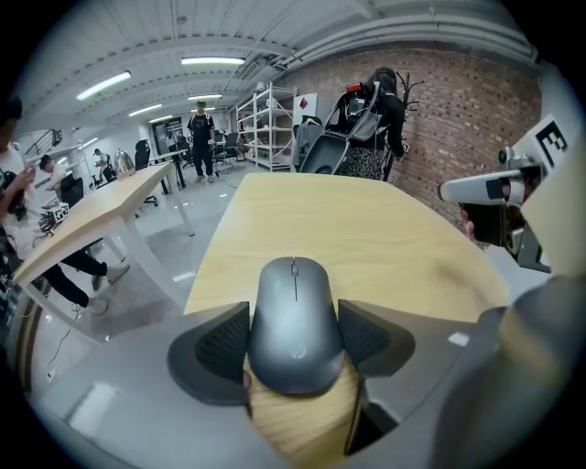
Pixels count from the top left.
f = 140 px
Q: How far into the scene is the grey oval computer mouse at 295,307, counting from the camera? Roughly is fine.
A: about 8 cm
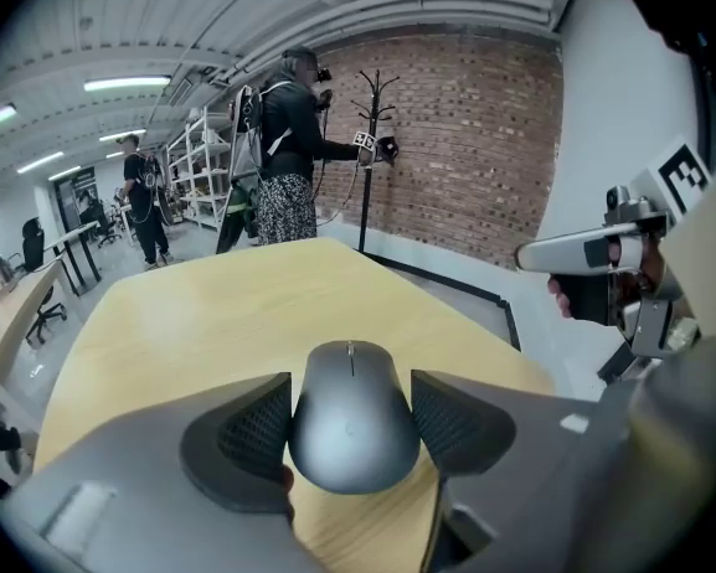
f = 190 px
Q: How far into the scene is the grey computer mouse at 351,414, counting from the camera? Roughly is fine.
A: about 7 cm
